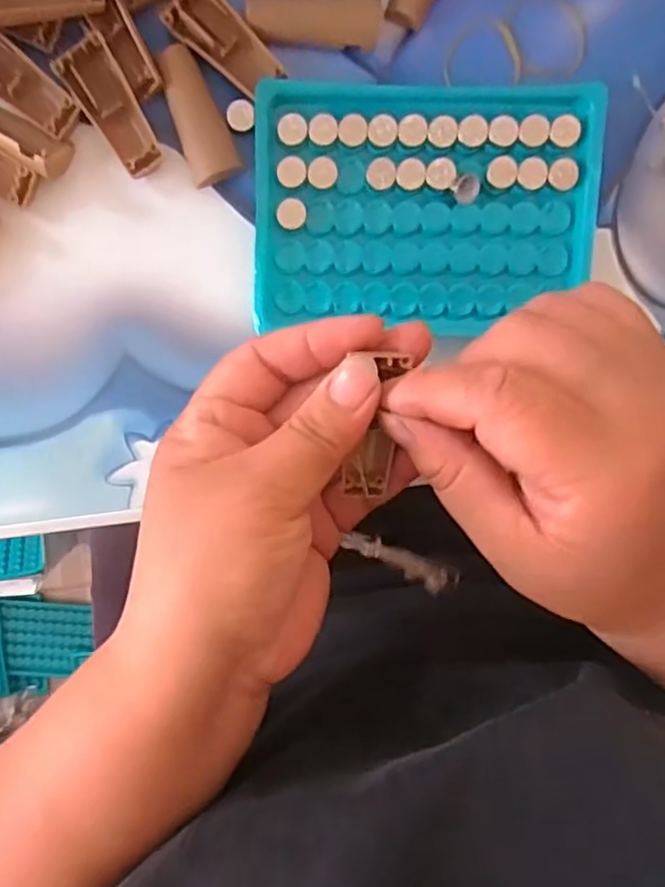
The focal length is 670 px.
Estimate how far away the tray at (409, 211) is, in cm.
25.9
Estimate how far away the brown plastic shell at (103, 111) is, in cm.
25.4
